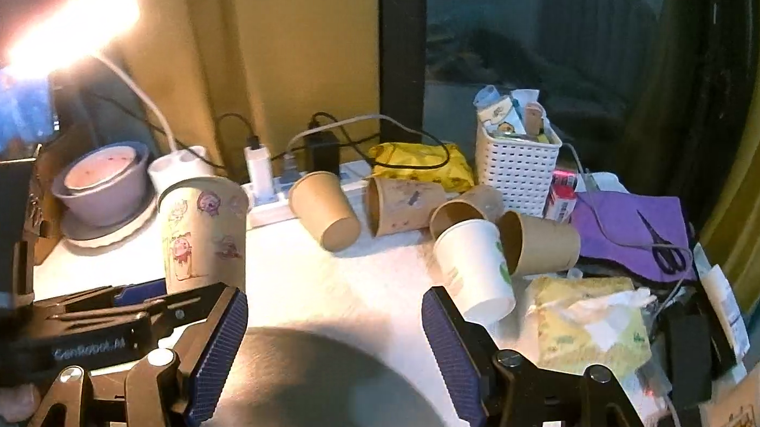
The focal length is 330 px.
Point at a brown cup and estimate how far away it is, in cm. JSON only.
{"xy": [326, 210], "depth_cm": 37.3}
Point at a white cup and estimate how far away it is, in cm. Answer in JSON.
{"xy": [475, 272], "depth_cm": 27.1}
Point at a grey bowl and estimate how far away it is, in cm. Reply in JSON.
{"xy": [100, 191], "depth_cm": 36.0}
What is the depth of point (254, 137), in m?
0.424
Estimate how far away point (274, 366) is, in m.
0.266
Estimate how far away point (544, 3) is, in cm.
41.4
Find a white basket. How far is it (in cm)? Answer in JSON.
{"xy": [518, 169], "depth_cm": 36.1}
